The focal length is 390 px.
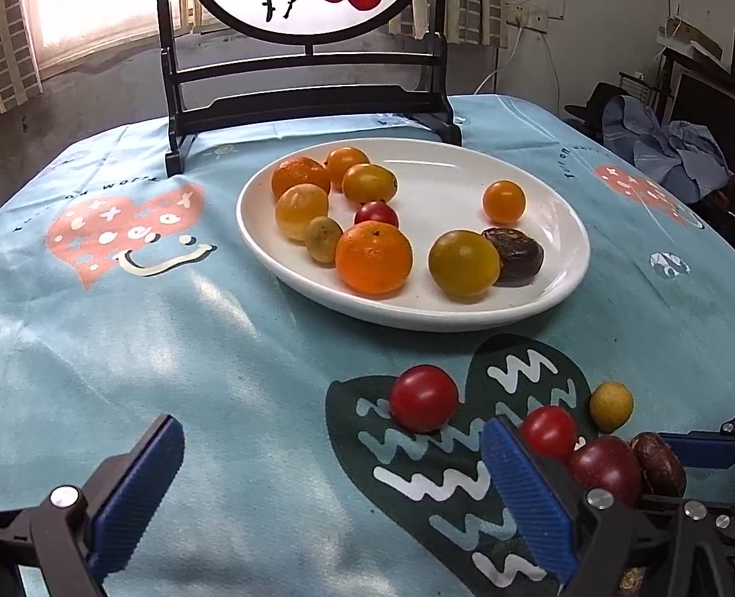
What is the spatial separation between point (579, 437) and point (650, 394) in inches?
2.64

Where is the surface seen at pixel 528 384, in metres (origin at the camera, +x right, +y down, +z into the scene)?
(0.086, 0.045, 0.190)

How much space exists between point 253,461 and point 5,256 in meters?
0.299

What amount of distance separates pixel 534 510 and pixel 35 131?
4.403 ft

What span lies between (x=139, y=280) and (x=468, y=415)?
222 mm

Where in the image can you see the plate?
(551,287)

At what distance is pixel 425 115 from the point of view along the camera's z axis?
1.654ft

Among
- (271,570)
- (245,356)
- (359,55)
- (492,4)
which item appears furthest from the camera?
(492,4)

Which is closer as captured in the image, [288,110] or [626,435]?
[626,435]

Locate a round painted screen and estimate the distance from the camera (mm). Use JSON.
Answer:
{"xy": [304, 93], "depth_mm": 435}

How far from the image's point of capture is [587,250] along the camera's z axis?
227mm

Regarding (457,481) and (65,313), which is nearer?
(457,481)

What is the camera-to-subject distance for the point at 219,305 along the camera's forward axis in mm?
215

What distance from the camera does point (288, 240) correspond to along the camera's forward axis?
0.262 m

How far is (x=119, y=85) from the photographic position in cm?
78.8

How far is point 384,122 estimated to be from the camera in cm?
52.5

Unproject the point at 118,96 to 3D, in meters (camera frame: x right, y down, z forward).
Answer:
(-0.680, -0.579, 0.807)

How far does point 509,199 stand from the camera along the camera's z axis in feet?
0.924

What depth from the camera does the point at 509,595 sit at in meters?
0.112
